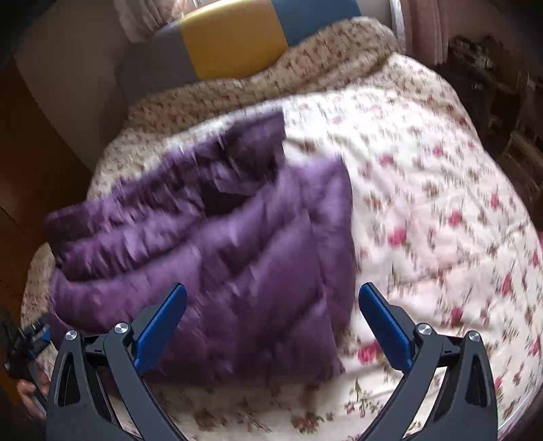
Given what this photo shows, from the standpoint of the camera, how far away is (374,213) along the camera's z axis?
0.212 m

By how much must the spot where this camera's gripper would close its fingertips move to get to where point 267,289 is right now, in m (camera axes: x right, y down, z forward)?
(-0.003, 0.008, 0.012)

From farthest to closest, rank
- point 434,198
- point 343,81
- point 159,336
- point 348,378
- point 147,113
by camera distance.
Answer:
point 147,113, point 343,81, point 434,198, point 348,378, point 159,336

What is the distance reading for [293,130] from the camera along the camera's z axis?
33.6 centimetres

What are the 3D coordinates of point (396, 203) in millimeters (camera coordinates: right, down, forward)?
(145, -27, 207)

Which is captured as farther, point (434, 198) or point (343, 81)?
point (343, 81)

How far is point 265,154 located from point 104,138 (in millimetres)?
957

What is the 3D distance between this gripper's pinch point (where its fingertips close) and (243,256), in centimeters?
4.0

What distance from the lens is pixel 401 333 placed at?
2.51 inches

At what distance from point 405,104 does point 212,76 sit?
709 millimetres

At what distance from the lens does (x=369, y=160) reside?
0.813 feet

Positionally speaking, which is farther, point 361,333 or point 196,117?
point 196,117

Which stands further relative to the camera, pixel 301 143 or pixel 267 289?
pixel 301 143

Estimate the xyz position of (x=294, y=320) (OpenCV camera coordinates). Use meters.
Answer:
(0.017, 0.065, 0.134)

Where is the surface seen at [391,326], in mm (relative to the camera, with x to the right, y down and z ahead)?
(52, 43, 71)

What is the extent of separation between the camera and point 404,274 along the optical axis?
167 mm

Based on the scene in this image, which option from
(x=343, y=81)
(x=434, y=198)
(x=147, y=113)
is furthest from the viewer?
(x=147, y=113)

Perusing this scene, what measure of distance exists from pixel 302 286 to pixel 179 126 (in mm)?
908

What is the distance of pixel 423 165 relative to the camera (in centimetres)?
21.8

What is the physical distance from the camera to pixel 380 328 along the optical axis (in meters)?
0.080

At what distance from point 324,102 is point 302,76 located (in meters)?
0.354

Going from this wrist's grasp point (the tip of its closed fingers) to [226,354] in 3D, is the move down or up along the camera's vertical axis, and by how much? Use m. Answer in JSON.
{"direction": "down", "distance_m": 0.058}

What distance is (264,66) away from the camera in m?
0.639

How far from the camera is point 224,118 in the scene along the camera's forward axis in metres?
0.506

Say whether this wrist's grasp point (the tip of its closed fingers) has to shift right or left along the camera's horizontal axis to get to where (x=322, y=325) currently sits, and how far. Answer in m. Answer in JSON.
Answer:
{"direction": "right", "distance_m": 0.034}

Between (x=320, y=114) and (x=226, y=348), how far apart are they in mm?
457

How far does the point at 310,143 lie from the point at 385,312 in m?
0.277
